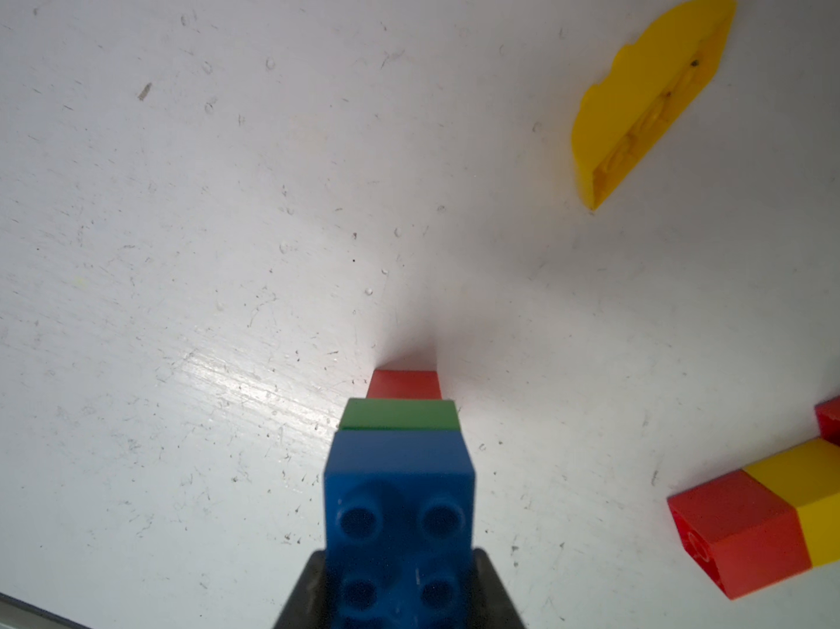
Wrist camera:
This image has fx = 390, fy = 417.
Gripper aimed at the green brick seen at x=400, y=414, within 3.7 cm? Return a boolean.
True
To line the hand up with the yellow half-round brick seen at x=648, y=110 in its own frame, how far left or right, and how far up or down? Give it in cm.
Right by 8.6 cm, up by 9.5 cm
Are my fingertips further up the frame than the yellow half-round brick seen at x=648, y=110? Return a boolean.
False
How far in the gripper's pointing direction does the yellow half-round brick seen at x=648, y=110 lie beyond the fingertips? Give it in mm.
Approx. 95 mm
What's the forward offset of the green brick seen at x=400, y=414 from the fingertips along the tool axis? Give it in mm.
Approx. 24 mm
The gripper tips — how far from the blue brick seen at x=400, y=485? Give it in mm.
Approx. 29 mm
